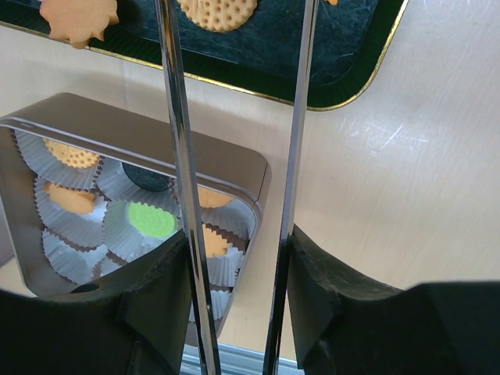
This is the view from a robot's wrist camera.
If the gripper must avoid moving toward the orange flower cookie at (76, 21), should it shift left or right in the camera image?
right
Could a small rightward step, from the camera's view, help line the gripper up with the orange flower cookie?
no
